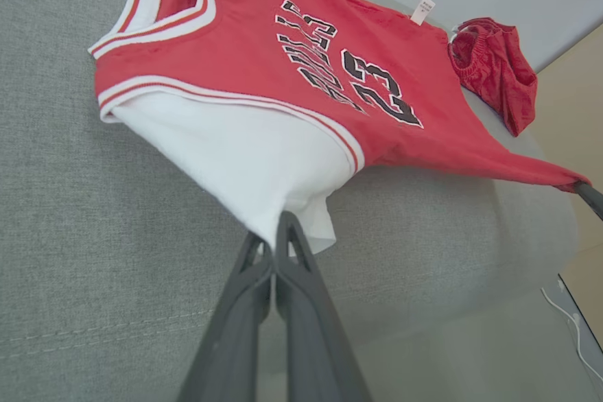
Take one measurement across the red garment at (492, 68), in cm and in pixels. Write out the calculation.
True size ≈ 17.6 cm
Edges: (472, 20), (520, 132)
Size in the image = sqrt((520 - 472)^2 + (132 - 20)^2) = 122 px
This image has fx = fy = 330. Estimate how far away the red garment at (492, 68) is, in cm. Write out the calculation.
Distance = focal length * true size / size in the image = 330 * 17.6 / 122 = 47.6 cm
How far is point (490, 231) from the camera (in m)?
0.348
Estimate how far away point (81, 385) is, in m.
0.143
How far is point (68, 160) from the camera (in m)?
0.170
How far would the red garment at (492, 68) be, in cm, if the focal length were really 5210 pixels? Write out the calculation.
Distance = focal length * true size / size in the image = 5210 * 17.6 / 122 = 751.6 cm
